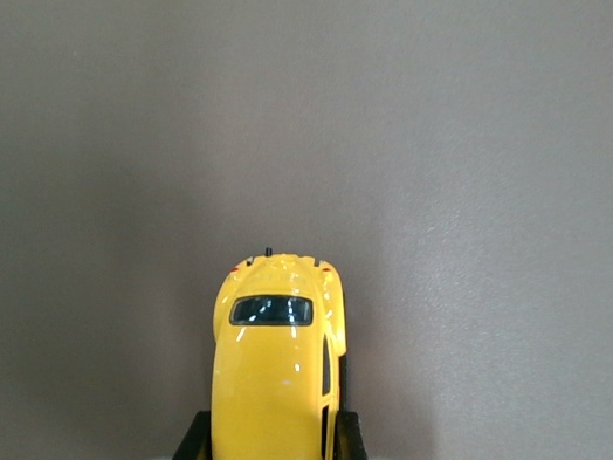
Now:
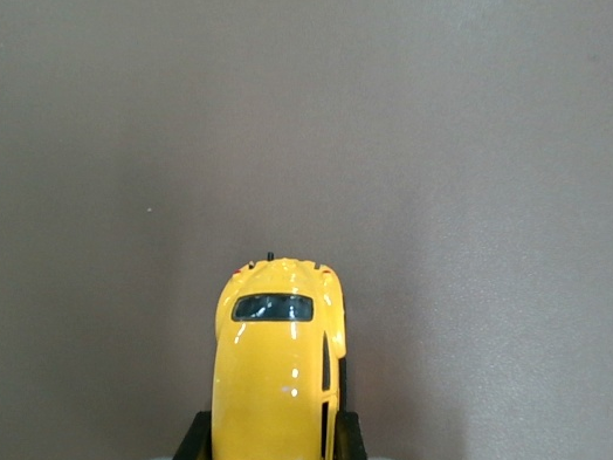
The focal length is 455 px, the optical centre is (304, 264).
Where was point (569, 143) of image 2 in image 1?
out of view
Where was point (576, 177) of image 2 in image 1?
out of view
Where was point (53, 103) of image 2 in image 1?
out of view
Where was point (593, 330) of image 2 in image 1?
out of view
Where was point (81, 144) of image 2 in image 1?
out of view
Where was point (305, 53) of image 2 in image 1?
out of view
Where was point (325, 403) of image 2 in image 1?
moved
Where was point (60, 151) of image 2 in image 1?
out of view
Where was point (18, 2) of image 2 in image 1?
out of view
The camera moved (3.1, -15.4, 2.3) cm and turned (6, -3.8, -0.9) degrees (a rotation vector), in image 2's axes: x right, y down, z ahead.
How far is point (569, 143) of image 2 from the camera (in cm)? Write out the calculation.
Same point in image 1: out of view, so can't triangulate
Estimated depth ≈ 16.8 cm
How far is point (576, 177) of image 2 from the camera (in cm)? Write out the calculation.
Same point in image 1: out of view, so can't triangulate
Estimated depth ≈ 16.5 cm
